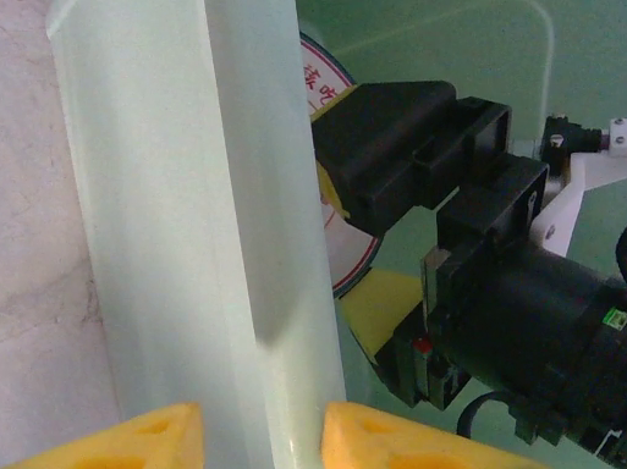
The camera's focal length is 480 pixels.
how far in front of the tool tip is the plastic bin near [193, 232], along the approach
Use inches. Answer in a sentence. Answer: That'd be 2.5 in.
State whether the plastic bin near [193, 232] appears left or right of the gripper. Tell me briefly. Answer: Confirmed: left.
